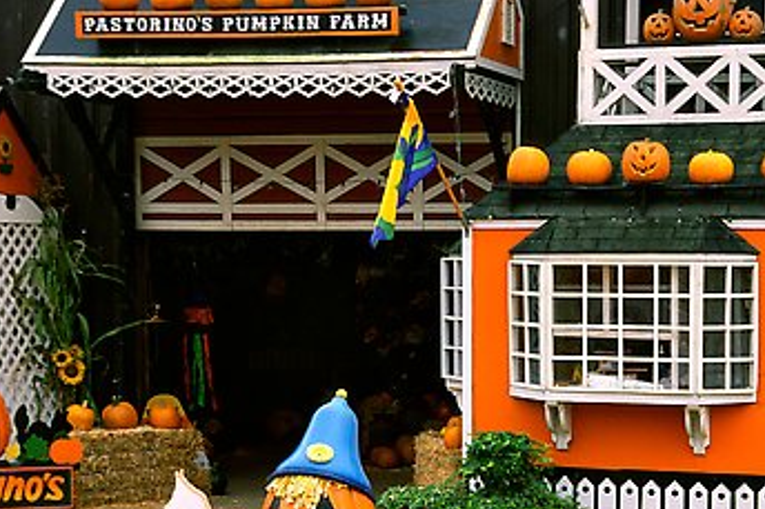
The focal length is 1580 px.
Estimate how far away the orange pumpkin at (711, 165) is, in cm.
1158.6
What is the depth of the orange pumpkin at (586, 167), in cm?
1192.2
